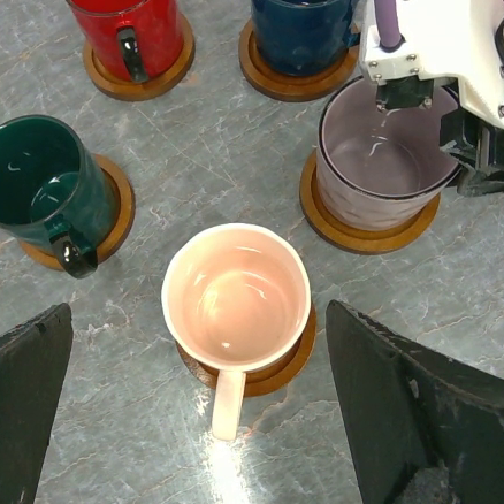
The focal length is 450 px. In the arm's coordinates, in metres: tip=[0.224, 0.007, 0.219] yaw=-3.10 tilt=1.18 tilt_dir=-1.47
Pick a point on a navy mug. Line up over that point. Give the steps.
Navy mug: at (303, 18)
Where the gripper would land: (242, 362)
Error right in the image ≈ 0.059 m
Error up in the image ≈ 0.243 m
Image right, in the arm's axes = (cos(yaw), sin(yaw)) = (cos(-3.10), sin(-3.10)) = (-0.999, -0.042)
Image up, in the arm's axes = (-sin(yaw), cos(yaw)) = (0.042, -0.999)
Move = error right × image right + error up × image up = 0.059 × (-0.999, -0.042) + 0.243 × (0.042, -0.999) = (-0.049, -0.245) m
Target = tip + move = (0.224, 0.007) + (-0.049, -0.245) = (0.175, -0.238) m
Distance to move = √((-0.049)² + (-0.245)²) = 0.250 m
Lined up already (within 0.02 m)? 0.250 ≥ 0.02, so no
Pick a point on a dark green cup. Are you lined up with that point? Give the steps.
Dark green cup: at (37, 185)
Where the gripper would land: (242, 362)
Error right in the image ≈ -0.170 m
Error up in the image ≈ 0.150 m
Image right, in the arm's axes = (cos(yaw), sin(yaw)) = (cos(-3.10), sin(-3.10)) = (-0.999, -0.042)
Image up, in the arm's axes = (-sin(yaw), cos(yaw)) = (0.042, -0.999)
Move = error right × image right + error up × image up = -0.170 × (-0.999, -0.042) + 0.150 × (0.042, -0.999) = (0.176, -0.143) m
Target = tip + move = (0.224, 0.007) + (0.176, -0.143) = (0.400, -0.136) m
Distance to move = √(0.176² + (-0.143)²) = 0.227 m
Lined up (within 0.02 m)? 0.227 ≥ 0.02, so no
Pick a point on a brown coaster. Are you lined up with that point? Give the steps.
Brown coaster: at (129, 91)
Where the gripper would land: (242, 362)
Error right in the image ≈ -0.097 m
Error up in the image ≈ 0.249 m
Image right, in the arm's axes = (cos(yaw), sin(yaw)) = (cos(-3.10), sin(-3.10)) = (-0.999, -0.042)
Image up, in the arm's axes = (-sin(yaw), cos(yaw)) = (0.042, -0.999)
Move = error right × image right + error up × image up = -0.097 × (-0.999, -0.042) + 0.249 × (0.042, -0.999) = (0.107, -0.245) m
Target = tip + move = (0.224, 0.007) + (0.107, -0.245) = (0.331, -0.238) m
Distance to move = √(0.107² + (-0.245)²) = 0.267 m
Lined up (within 0.02 m)? 0.267 ≥ 0.02, so no
